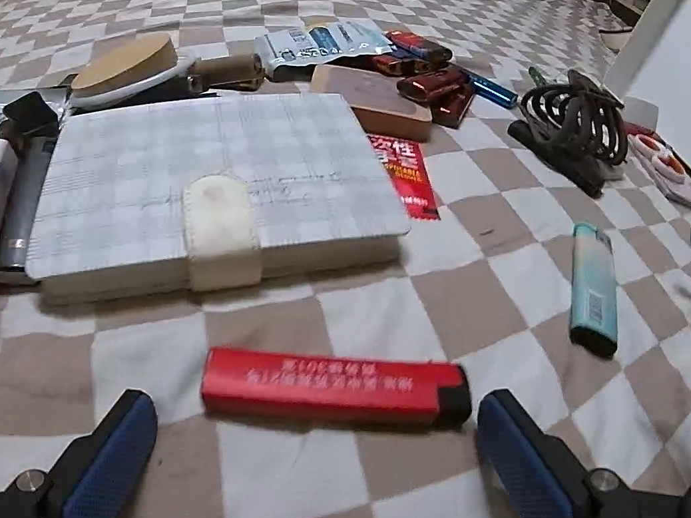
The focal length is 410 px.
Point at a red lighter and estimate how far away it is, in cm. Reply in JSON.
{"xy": [335, 388], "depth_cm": 11.1}
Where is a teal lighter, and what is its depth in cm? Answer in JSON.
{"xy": [592, 290], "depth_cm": 15.0}
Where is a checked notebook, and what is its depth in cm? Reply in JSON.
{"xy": [218, 184], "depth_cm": 15.0}
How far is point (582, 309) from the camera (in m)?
0.14
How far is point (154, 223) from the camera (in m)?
0.14
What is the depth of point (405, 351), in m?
0.13
